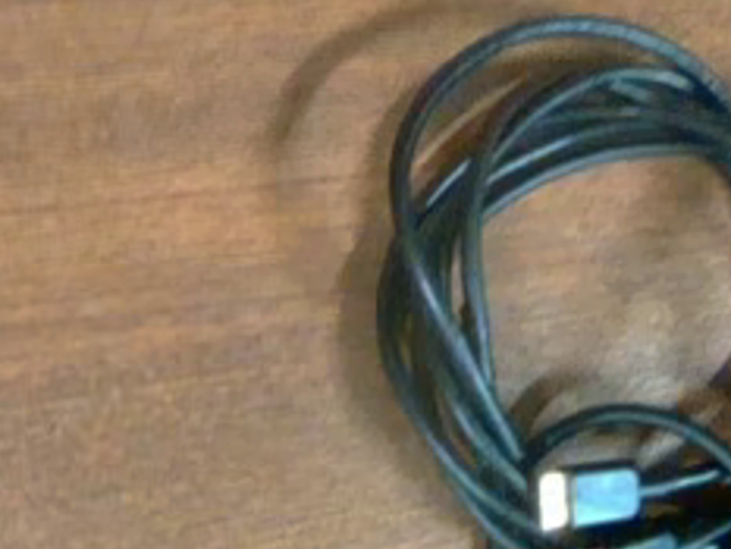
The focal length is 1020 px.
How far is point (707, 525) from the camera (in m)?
0.261
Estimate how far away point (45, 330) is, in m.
0.256
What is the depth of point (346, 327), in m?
0.273
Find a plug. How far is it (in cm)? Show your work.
Position in the image: (588, 494)
Endpoints: (534, 503), (637, 490)
Apparent span = √((637 − 534)² + (503 − 490)²) = 104 px
True span ≈ 2.6 cm
Distance from the camera = focal length × true span ÷ apparent span = 1020 × 2.6 ÷ 104 = 25.5 cm
